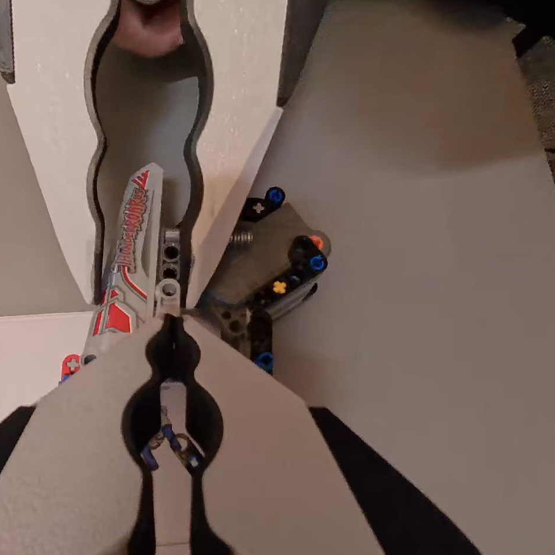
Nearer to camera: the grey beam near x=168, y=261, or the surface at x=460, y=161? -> The grey beam near x=168, y=261 is closer.
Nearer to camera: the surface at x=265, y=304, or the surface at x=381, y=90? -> The surface at x=265, y=304 is closer.
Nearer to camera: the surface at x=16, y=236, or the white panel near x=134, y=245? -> The white panel near x=134, y=245 is closer.
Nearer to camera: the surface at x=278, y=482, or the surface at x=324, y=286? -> The surface at x=278, y=482 is closer.
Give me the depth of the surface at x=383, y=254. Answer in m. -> Maybe 0.237 meters.
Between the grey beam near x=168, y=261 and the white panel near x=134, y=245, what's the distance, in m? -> Straight line: 0.013 meters.
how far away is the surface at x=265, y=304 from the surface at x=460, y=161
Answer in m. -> Roughly 0.139 meters.
